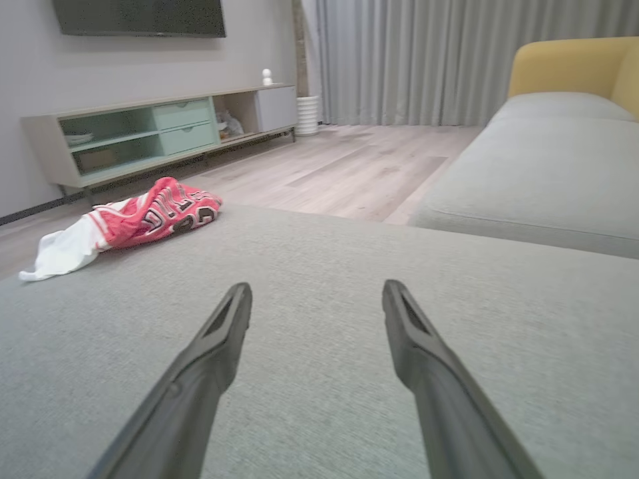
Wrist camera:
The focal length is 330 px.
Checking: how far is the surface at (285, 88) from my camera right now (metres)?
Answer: 2.89 m.
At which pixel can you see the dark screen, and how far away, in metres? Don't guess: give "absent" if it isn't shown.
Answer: (138, 17), 2.06 m
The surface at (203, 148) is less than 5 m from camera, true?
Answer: Yep.
